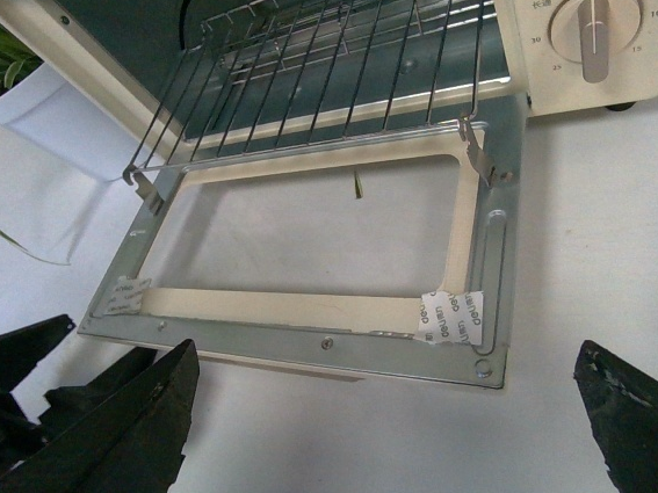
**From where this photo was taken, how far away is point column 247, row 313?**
26 cm

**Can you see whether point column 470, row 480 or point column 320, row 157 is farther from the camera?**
Point column 320, row 157

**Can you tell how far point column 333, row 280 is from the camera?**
30 cm

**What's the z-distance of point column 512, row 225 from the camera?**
21 cm

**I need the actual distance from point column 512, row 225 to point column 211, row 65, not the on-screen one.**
31 cm

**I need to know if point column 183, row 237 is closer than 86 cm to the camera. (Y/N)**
Y

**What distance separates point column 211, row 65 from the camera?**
41 cm

